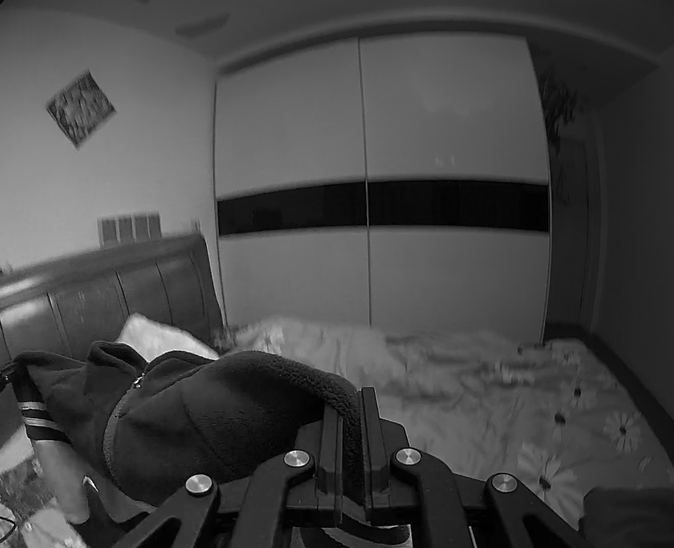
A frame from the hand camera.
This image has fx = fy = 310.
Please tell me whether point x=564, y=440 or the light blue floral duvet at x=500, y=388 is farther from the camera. the light blue floral duvet at x=500, y=388
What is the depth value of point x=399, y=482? approx. 0.07 metres
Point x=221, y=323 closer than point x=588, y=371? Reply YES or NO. NO
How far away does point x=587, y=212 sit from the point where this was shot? approx. 2.31 metres
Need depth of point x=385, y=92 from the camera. approx. 1.56 metres
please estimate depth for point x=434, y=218 approx. 1.59 metres
